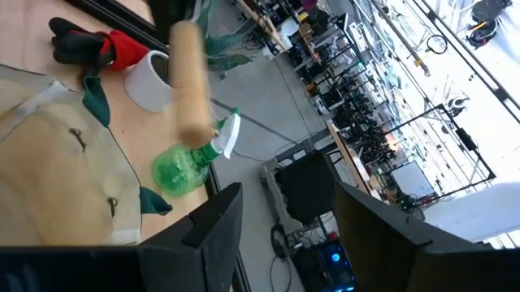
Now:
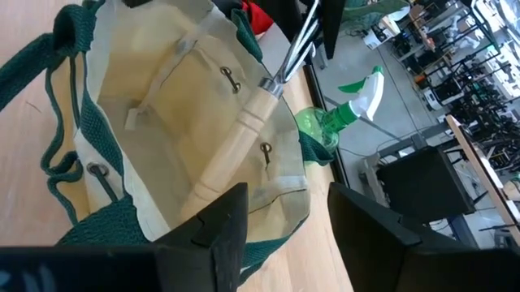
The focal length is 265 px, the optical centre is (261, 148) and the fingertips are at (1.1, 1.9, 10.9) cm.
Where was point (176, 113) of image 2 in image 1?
[22, 169]
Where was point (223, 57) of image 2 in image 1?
[70, 119]
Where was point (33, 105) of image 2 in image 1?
out of view
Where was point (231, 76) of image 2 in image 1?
[80, 136]
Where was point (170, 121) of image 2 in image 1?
[15, 174]
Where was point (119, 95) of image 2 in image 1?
out of view
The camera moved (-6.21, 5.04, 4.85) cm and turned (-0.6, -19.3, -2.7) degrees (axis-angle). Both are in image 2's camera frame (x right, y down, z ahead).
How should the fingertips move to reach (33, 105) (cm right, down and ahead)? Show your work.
Same point in image 1: out of view, so can't triangulate
Depth by eye ≈ 22.0 cm
Right of the camera ≈ -19.2 cm
Down from the camera ≈ -3.6 cm
From the fingertips = (right, down, depth) − fingertips = (-19.2, -3.6, 22.0) − (1.1, 1.9, 10.9) = (-20.3, -5.5, 11.1) cm
Is that point where the fingertips would close? no
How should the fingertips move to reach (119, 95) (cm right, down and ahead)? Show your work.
Same point in image 1: out of view, so can't triangulate
Depth by eye ≈ 26.1 cm
Right of the camera ≈ -14.2 cm
Down from the camera ≈ -5.3 cm
From the fingertips = (right, down, depth) − fingertips = (-14.2, -5.3, 26.1) − (1.1, 1.9, 10.9) = (-15.3, -7.2, 15.2) cm
Is that point where the fingertips would close? no
